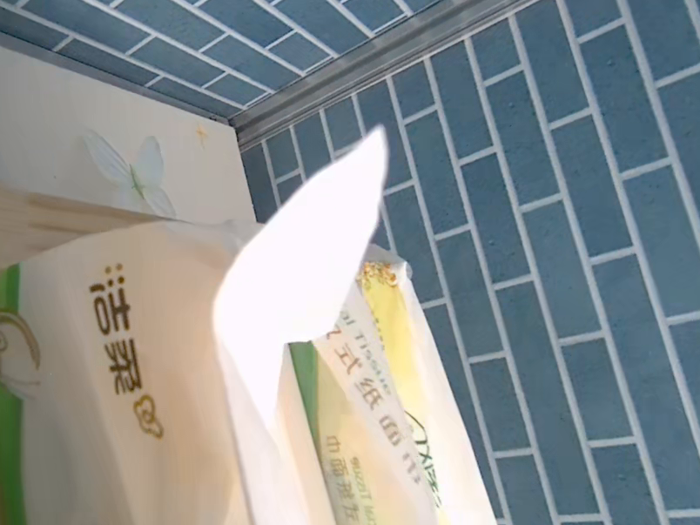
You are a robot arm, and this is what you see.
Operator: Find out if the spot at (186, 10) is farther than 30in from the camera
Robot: No
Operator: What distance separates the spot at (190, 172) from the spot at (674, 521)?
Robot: About 21.0in
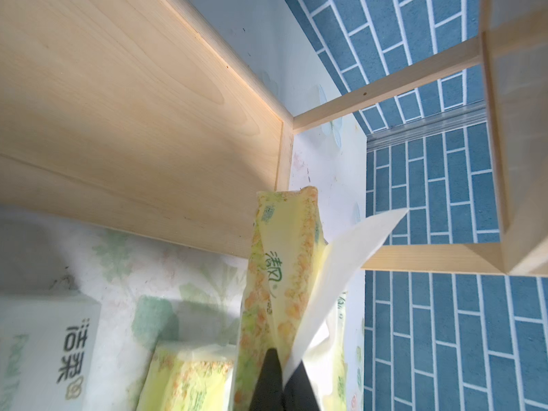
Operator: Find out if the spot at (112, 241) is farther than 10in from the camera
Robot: No
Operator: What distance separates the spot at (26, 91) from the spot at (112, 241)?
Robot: About 3.5in
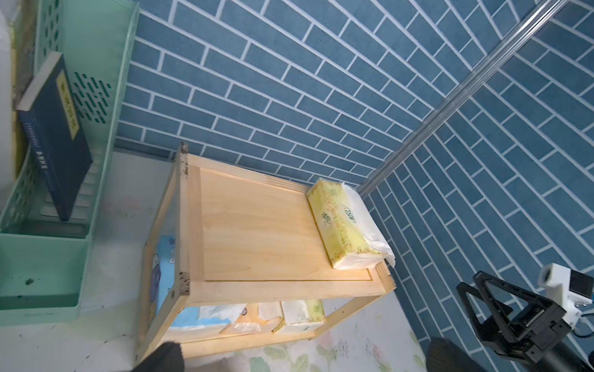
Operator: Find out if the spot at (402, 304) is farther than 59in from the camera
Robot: No
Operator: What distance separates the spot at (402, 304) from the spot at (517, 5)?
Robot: About 31.0in
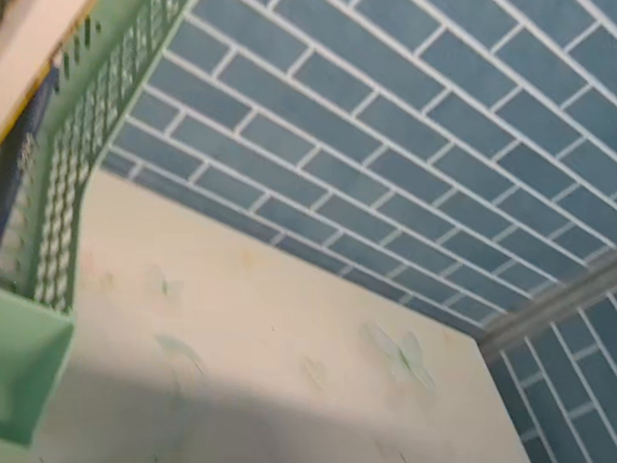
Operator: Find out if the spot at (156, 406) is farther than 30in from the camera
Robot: No
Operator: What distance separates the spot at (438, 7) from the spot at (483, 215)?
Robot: About 13.3in
